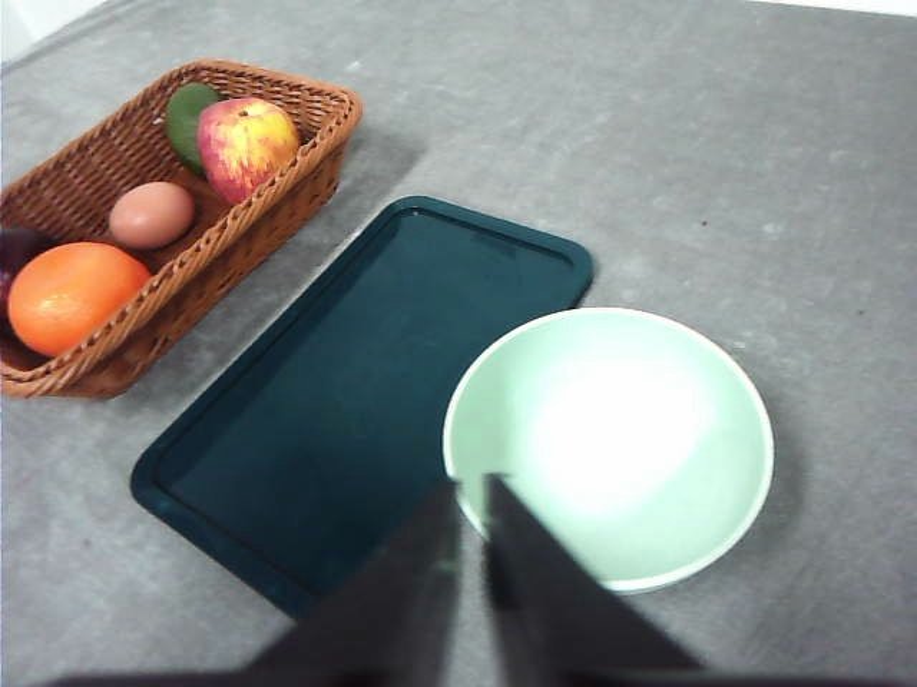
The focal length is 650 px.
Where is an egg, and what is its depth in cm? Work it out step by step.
Position in the image: (154, 213)
Edge pixels: (151, 182), (151, 248)
Size in pixels = 248 - 182 = 66 px
True size ≈ 4.6 cm
Depth = focal length · true size / size in pixels = 650 · 4.6 / 66 = 45.3 cm
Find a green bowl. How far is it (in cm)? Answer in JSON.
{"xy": [616, 418], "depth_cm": 34.6}
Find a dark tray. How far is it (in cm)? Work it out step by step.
Position in the image: (307, 451)
Edge pixels: (208, 553), (528, 229)
Size in pixels = √((528 - 208)² + (553 - 229)²) = 455 px
True size ≈ 26.9 cm
Depth = focal length · true size / size in pixels = 650 · 26.9 / 455 = 38.4 cm
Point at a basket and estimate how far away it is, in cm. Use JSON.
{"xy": [65, 199], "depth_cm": 46.8}
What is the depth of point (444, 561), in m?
0.092
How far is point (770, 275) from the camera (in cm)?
38.7
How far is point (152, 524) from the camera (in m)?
0.344
